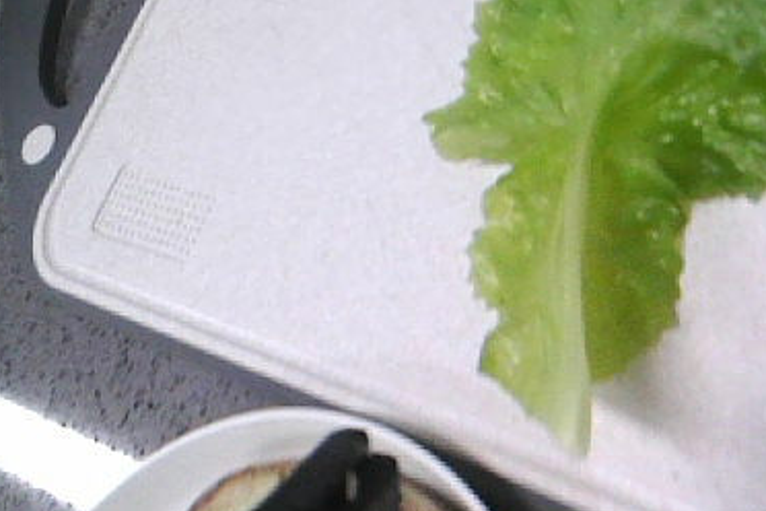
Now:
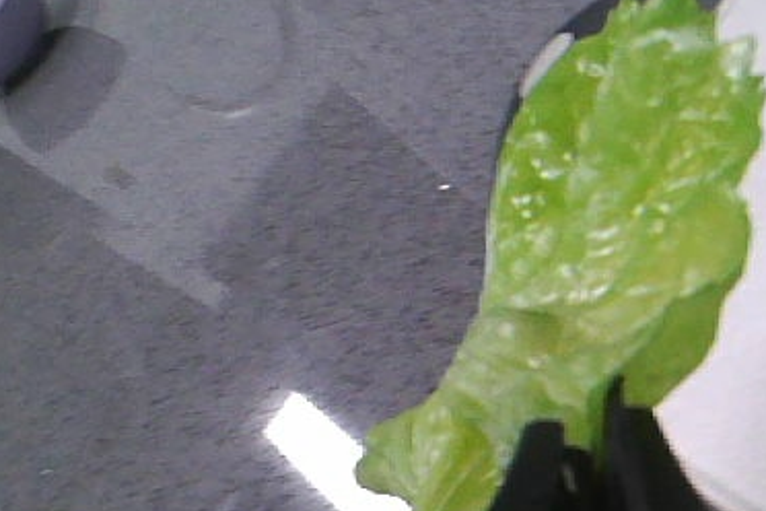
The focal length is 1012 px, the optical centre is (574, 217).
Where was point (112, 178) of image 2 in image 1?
out of view
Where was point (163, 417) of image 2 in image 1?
out of view
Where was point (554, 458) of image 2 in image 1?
on the gripper
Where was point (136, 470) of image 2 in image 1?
out of view
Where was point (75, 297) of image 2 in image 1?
out of view
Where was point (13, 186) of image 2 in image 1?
out of view
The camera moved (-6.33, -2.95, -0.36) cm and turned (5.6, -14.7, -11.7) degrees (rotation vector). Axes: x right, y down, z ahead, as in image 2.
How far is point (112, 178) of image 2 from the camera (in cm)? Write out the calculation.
Match in image 1: out of view, so can't triangulate
Depth: about 68.7 cm
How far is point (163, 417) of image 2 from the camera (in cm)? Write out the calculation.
Match in image 1: out of view, so can't triangulate
Depth: about 49.7 cm
